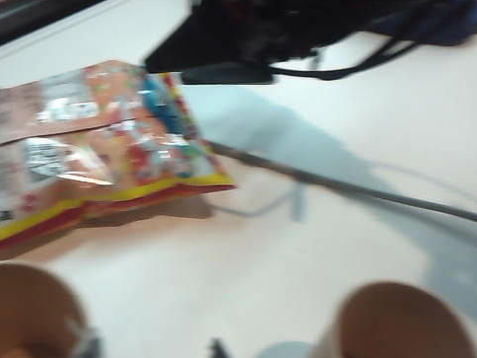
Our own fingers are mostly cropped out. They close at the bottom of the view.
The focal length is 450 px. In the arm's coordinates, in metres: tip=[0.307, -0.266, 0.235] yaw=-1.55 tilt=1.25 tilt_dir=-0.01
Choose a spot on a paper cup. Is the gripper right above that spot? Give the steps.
Paper cup: pixel (397, 352)
Spot straight below the gripper: below the picture
Offset right in the picture ~ 0.140 m
Offset up in the picture ~ 0.067 m
Picture right, in the arm's axes = (cos(yaw), sin(yaw)) = (cos(-1.55), sin(-1.55)) = (0.021, -1.000)
Picture up, in the arm's axes = (-sin(yaw), cos(yaw)) = (1.000, 0.021)
Move = offset right * picture right + offset up * picture up = 0.140 * (0.021, -1.000) + 0.067 * (1.000, 0.021) = (0.070, -0.139) m
New position = tip + move = (0.307, -0.266) + (0.070, -0.139) = (0.377, -0.405) m
Length of the move = sqrt(0.070**2 + (-0.139)**2) = 0.156 m
Lined up (within 0.02 m)? 0.156 >= 0.02, so no
